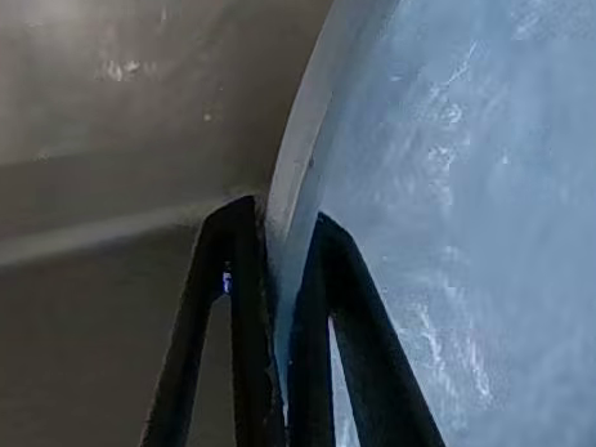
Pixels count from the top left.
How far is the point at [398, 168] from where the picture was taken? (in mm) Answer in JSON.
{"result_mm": 154}
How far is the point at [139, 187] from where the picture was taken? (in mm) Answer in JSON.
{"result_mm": 434}
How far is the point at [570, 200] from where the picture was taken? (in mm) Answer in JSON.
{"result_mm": 188}
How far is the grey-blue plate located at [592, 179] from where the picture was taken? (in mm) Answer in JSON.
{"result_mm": 190}
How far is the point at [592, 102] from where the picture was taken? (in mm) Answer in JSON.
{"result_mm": 178}
